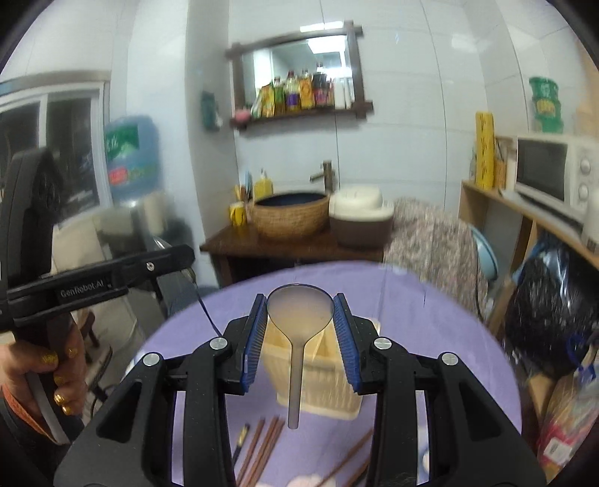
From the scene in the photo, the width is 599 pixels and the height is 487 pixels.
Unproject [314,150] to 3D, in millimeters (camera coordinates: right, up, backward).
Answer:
(75, 477, -1144)

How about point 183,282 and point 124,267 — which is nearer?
point 124,267

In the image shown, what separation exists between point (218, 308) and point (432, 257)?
0.699m

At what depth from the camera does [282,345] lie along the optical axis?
0.294 metres

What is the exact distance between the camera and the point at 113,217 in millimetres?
788

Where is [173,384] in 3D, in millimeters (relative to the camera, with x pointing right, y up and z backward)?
(-46, -52, -62)

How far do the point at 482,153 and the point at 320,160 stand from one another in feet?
2.717

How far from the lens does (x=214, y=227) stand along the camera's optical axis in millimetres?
1100

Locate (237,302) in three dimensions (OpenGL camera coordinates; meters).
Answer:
(-0.160, -0.155, -0.560)

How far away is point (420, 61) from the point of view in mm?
791

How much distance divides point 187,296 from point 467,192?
5.136 ft

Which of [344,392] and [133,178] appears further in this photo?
[133,178]

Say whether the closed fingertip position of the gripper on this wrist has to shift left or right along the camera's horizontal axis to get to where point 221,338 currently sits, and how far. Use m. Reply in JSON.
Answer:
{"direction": "left", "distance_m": 0.032}

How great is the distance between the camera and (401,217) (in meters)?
0.876

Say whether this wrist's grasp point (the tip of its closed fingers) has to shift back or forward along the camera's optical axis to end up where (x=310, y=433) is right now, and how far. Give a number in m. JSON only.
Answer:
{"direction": "forward", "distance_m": 0.118}

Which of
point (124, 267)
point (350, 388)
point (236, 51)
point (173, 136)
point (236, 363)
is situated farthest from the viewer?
point (236, 51)

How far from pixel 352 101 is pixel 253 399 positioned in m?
1.195

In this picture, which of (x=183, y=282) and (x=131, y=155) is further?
(x=183, y=282)

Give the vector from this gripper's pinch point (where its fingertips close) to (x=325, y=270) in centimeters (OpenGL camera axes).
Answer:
(7.0, -4.4, -50.5)

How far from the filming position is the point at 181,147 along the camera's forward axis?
877 millimetres

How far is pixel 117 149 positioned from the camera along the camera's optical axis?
0.697 m

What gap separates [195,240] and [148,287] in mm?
335

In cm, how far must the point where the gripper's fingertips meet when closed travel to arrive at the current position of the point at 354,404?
22.8

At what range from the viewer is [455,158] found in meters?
0.954

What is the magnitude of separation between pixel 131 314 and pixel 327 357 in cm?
125.4

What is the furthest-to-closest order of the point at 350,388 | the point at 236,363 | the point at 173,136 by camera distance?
the point at 173,136 > the point at 350,388 > the point at 236,363

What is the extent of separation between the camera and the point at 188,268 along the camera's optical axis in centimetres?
15.5
